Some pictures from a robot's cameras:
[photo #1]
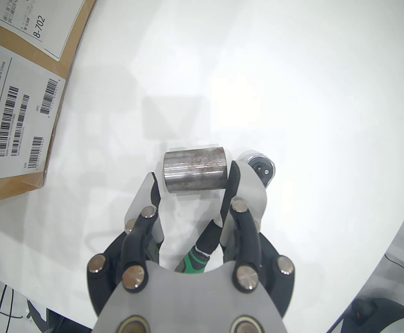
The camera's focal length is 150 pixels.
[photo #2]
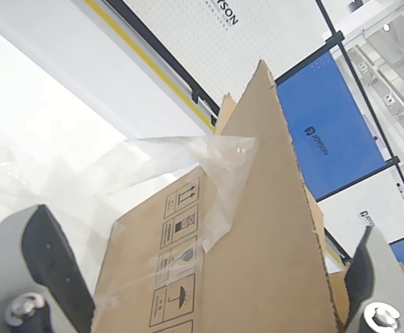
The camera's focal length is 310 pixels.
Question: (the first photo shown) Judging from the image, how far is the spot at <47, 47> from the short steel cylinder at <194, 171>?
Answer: 15.8cm.

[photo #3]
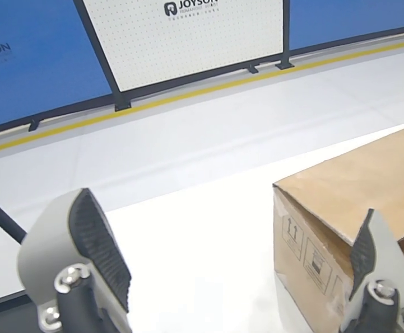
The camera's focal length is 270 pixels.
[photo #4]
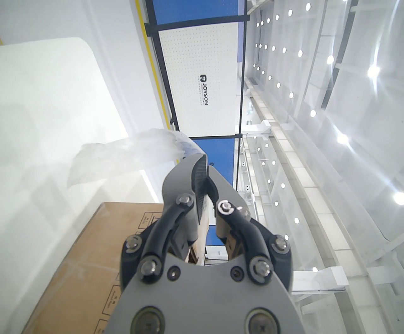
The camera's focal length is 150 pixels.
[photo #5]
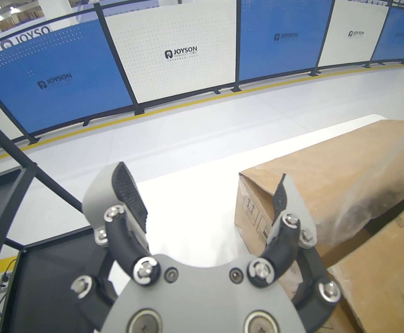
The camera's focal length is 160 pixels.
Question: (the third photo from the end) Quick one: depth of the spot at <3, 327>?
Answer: 60.2cm.

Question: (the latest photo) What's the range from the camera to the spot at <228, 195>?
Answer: 37.0cm.

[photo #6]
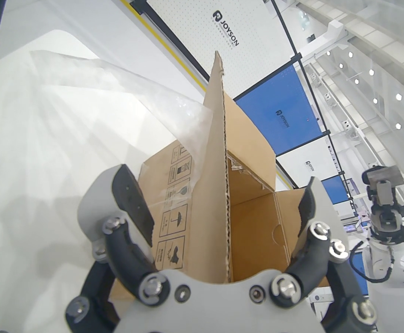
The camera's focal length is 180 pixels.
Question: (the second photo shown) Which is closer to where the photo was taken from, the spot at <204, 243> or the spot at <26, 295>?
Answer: The spot at <26, 295>.

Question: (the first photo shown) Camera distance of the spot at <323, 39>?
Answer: 13.2cm.

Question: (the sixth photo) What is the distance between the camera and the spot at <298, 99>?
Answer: 234.6cm.

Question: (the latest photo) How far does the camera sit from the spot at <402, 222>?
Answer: 29.5cm.

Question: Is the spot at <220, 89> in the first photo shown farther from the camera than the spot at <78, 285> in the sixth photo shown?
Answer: No.

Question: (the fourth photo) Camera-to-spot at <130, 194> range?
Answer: 39.5cm.

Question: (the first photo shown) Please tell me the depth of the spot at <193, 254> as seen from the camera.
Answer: 16.3cm.

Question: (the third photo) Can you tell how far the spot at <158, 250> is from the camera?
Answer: 40.5cm.

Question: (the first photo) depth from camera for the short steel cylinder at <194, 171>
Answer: 12.3cm.

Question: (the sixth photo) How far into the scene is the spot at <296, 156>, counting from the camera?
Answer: 319.5cm.

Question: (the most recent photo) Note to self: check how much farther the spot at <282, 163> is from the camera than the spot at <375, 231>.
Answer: 305.5cm.

